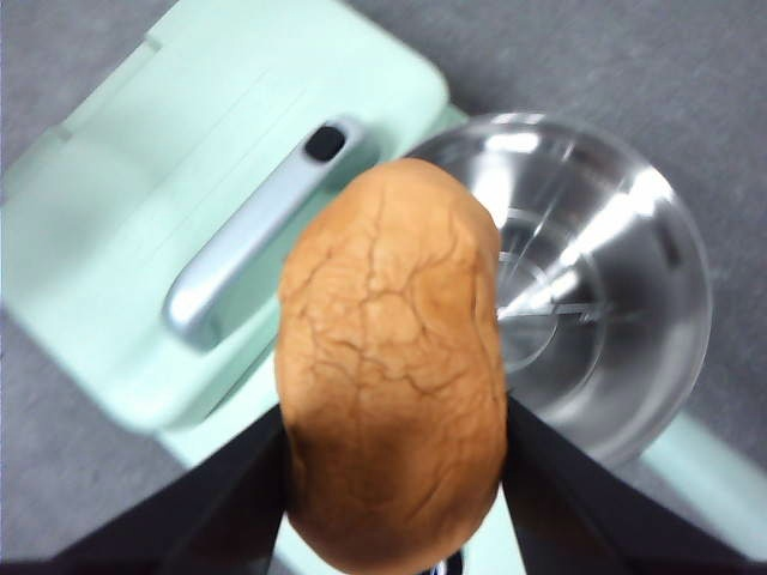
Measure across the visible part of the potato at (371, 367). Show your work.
Actual span: about 4.3 cm
Endpoints: (277, 372), (501, 362)
Span in the image = sqrt((501 - 277)^2 + (372 - 362)^2) = 224 px
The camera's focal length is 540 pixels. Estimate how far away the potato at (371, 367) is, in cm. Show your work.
Depth = focal length * actual span / span in the image = 540 * 4.3 / 224 = 10.4 cm
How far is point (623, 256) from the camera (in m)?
0.249
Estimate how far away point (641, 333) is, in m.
0.248
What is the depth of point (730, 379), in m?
0.348
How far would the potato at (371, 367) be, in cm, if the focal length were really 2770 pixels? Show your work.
Depth = focal length * actual span / span in the image = 2770 * 4.3 / 224 = 53.2 cm
